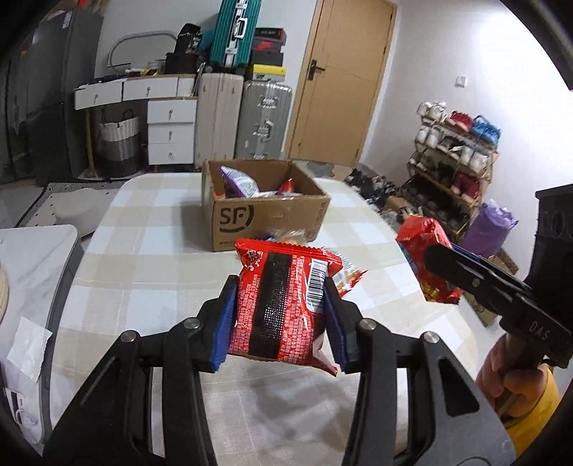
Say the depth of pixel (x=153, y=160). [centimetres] 141.6
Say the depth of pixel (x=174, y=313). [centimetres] 26.0
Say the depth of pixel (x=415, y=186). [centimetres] 168.5
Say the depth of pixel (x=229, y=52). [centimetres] 113.5
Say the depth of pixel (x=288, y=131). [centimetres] 212.9
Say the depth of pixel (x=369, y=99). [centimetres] 213.6
